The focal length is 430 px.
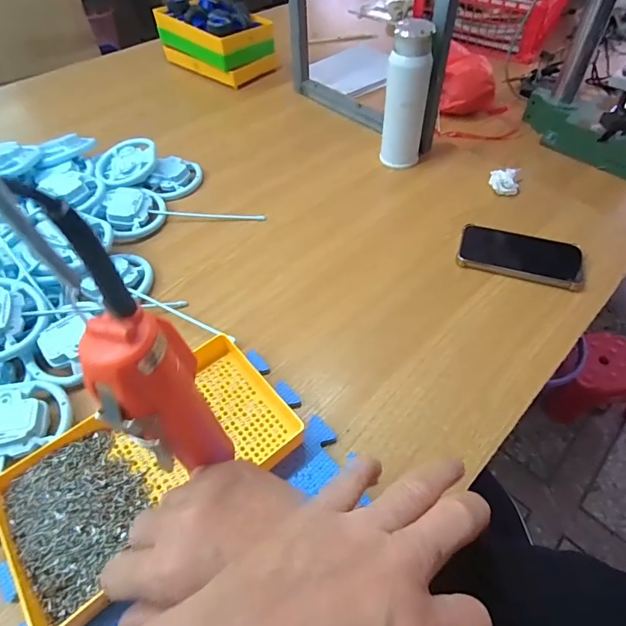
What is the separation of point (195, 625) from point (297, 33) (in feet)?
3.153

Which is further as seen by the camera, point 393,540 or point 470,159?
point 470,159

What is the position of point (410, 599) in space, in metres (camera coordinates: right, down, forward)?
(0.036, 0.105, 0.160)

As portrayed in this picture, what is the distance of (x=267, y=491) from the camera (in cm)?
23.5

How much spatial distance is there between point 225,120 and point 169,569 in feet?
2.863

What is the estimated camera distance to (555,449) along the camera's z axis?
121.1cm

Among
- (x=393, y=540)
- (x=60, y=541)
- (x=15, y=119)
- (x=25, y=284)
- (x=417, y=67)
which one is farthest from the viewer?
(x=15, y=119)

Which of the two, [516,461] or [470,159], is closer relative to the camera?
[470,159]

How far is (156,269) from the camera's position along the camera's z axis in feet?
1.975

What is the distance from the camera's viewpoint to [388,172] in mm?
751

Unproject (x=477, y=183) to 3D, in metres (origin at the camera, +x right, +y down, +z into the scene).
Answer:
(0.281, -0.221, 0.701)

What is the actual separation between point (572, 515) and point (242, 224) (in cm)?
113.3

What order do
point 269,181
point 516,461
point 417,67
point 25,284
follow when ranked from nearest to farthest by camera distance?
point 25,284 < point 417,67 < point 269,181 < point 516,461

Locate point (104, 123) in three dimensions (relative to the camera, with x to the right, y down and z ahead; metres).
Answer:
(-0.442, -0.406, 0.921)

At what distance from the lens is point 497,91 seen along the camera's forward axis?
0.899 meters

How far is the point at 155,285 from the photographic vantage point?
0.584 metres

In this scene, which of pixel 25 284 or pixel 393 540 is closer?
pixel 393 540

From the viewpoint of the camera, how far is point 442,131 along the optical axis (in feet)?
2.824

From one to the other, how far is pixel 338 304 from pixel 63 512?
1.125ft

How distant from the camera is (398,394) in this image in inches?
18.54

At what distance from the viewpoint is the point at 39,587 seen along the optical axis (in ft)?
1.156

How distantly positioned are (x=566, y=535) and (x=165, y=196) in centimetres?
122.6

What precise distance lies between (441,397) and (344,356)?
0.387 feet
